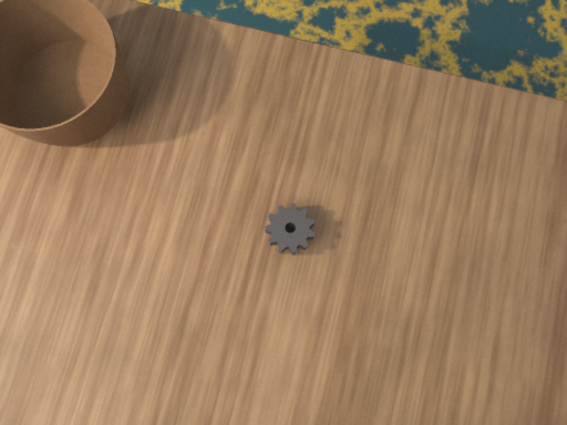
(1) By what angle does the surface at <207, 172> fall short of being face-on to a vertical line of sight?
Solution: 0 deg
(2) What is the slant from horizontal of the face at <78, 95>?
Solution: 0 deg
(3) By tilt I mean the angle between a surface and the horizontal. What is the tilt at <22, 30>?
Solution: 81 deg
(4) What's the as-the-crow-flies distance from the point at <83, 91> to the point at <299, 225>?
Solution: 207 mm
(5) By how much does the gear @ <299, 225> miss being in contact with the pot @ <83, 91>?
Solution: 140 mm
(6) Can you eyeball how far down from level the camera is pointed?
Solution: 79 deg
